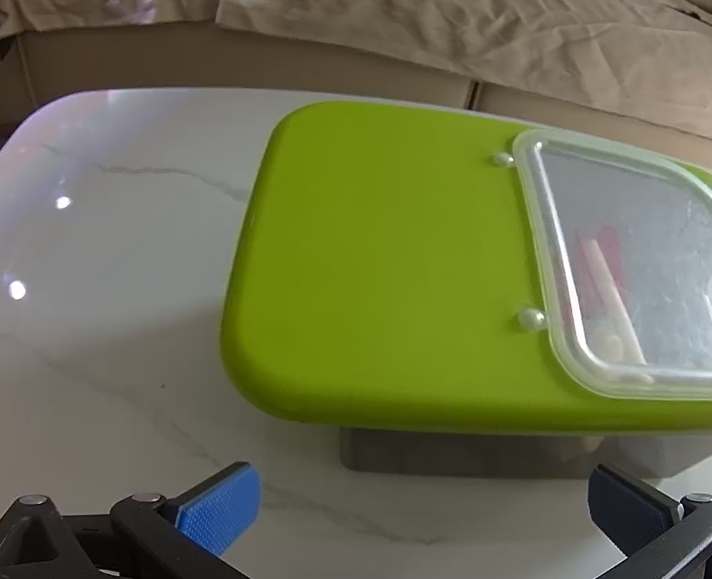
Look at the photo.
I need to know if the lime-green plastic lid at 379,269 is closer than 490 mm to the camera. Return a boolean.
true
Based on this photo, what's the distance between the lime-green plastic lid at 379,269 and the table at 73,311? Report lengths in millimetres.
~296 mm
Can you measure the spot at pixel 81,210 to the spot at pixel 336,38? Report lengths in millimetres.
~650 mm
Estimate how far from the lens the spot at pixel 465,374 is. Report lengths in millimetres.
~232 mm
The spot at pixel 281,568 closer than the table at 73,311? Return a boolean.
true
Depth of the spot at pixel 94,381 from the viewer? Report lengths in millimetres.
~367 mm
